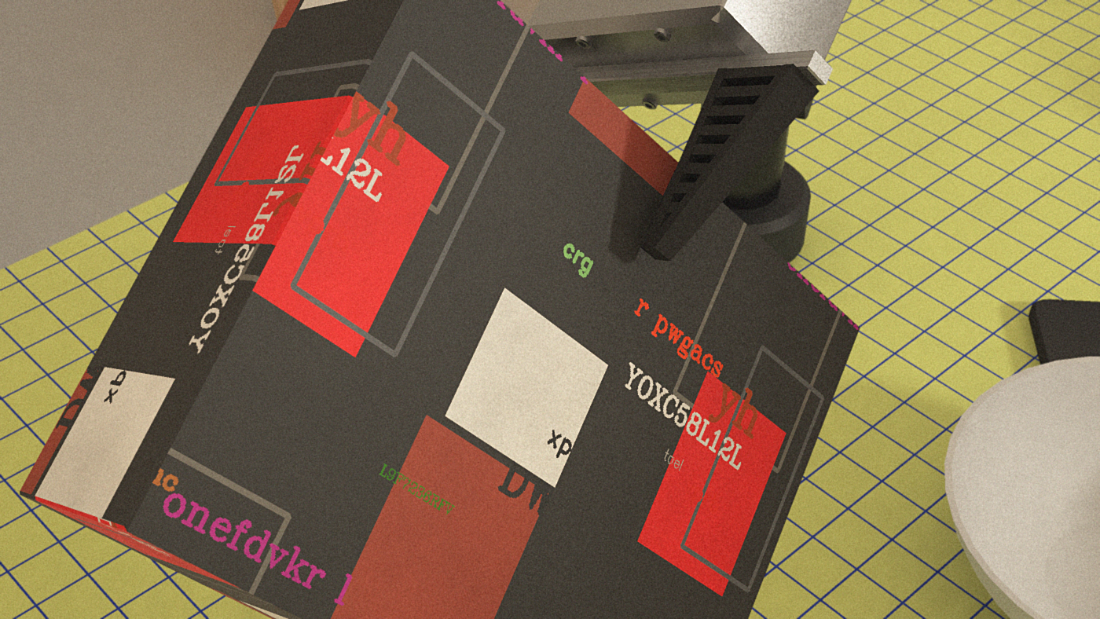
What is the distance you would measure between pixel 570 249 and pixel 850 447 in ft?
1.138

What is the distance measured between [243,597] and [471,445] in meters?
0.067

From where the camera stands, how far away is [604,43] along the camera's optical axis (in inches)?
17.94

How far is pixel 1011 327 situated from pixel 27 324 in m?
0.497

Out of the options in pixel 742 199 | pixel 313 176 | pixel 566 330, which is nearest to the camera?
pixel 313 176

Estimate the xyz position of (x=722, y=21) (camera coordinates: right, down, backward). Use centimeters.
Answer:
(4.7, -7.8, -41.5)

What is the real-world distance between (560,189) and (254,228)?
0.085m

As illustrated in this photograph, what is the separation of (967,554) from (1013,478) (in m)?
0.082

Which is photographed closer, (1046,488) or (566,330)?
(566,330)

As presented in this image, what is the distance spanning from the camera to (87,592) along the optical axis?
0.645 m

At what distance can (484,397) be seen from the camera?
1.268 feet

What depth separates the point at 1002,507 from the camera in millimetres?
664

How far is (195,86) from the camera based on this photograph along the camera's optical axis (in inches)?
84.01

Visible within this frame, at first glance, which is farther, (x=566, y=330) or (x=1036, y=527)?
(x=1036, y=527)

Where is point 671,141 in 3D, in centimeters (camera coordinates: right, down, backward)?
(7.1, -9.9, -89.8)

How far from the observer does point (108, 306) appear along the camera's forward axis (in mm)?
783

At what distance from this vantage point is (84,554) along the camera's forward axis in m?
0.660

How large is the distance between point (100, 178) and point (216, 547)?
1720mm

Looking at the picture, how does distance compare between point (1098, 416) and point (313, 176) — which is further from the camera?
point (1098, 416)

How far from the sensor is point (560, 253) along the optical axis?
0.401m

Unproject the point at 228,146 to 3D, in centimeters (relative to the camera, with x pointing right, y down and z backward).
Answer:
(-8.2, -4.1, -38.9)

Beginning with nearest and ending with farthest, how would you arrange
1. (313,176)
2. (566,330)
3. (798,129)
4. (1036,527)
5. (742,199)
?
(313,176), (566,330), (1036,527), (742,199), (798,129)

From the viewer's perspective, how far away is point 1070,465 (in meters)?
0.683
